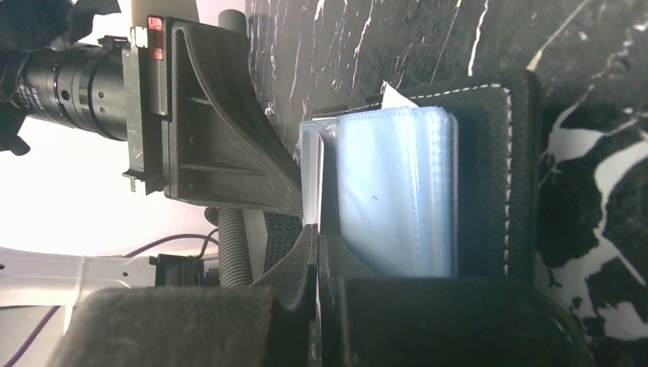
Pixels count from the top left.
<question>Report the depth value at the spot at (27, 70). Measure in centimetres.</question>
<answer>About 19.7 centimetres.</answer>
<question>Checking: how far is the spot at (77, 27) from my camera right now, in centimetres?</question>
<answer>The depth is 19.2 centimetres.</answer>
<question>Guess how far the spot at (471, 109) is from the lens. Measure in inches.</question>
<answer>Looks like 3.4 inches.</answer>
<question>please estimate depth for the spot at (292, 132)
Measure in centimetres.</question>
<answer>Looks like 26.8 centimetres.</answer>
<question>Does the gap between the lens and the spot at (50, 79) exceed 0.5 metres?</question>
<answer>nope</answer>
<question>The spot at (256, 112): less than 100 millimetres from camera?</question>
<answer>nope</answer>
